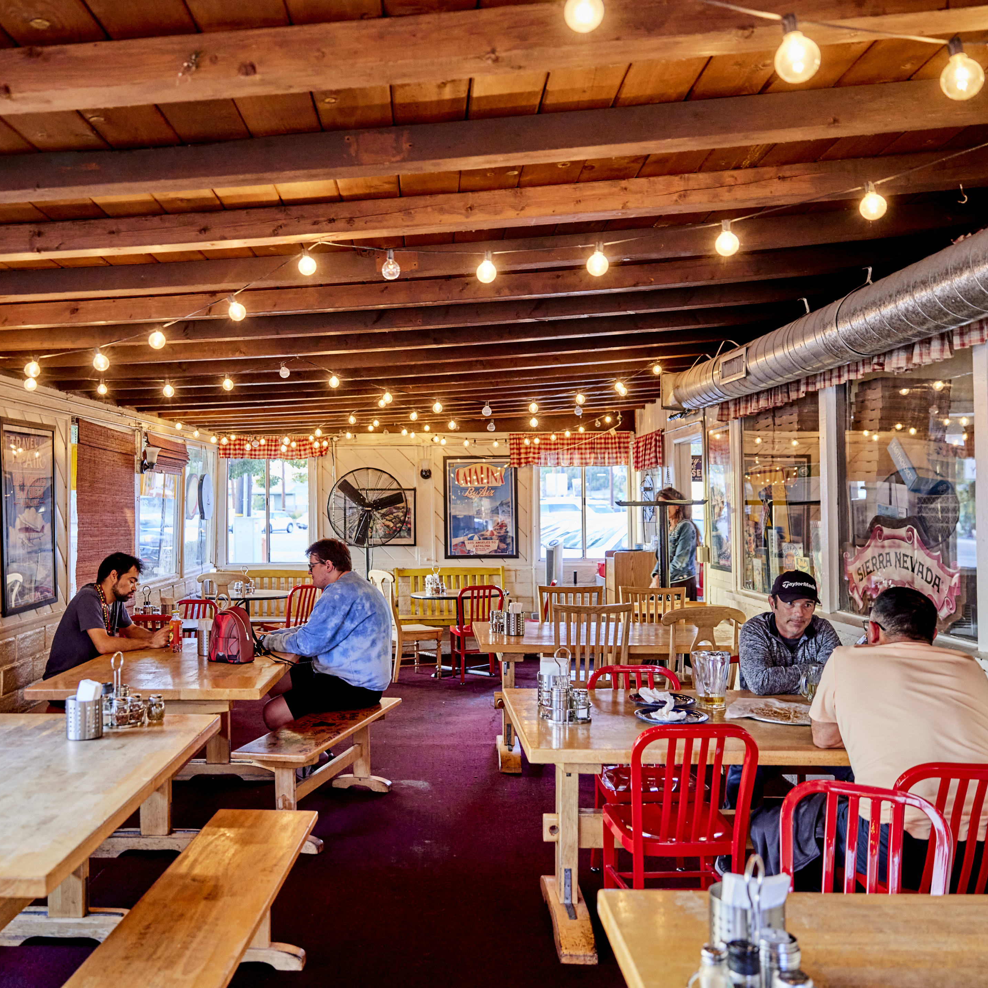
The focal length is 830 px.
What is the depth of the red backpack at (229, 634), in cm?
476.6
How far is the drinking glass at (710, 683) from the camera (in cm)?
352.9
